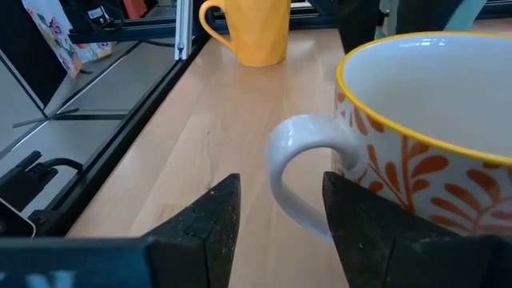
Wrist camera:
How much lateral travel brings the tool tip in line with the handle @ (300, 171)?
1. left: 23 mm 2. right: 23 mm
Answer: 2. right: 23 mm
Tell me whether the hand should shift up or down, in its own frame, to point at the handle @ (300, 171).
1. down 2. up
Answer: 1. down
